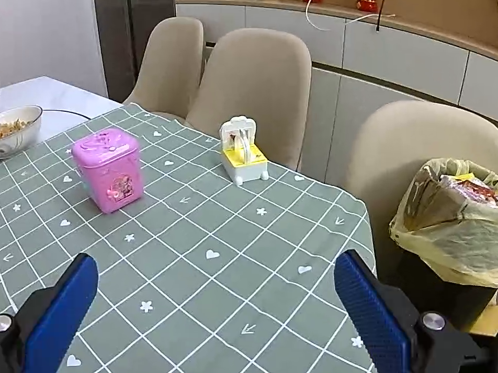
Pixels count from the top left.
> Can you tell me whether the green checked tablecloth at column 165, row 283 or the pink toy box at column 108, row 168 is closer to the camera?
the green checked tablecloth
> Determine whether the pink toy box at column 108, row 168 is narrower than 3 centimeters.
no
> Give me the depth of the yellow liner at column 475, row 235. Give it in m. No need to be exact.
approx. 0.29 meters
